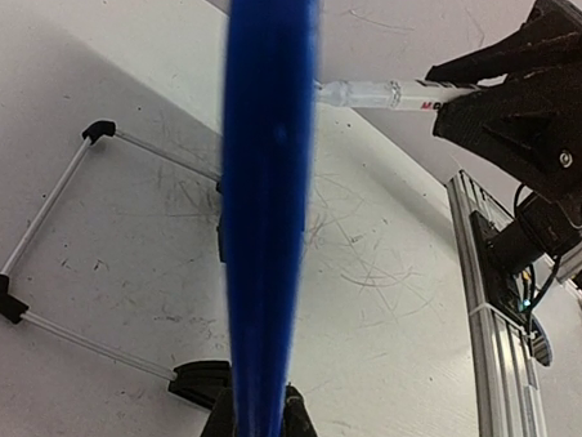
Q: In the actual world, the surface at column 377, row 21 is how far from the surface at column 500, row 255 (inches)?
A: 14.4 inches.
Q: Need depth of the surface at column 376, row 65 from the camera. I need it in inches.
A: 24.1 inches.
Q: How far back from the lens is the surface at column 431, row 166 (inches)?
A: 26.9 inches.
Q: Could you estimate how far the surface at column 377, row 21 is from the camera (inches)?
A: 22.7 inches.
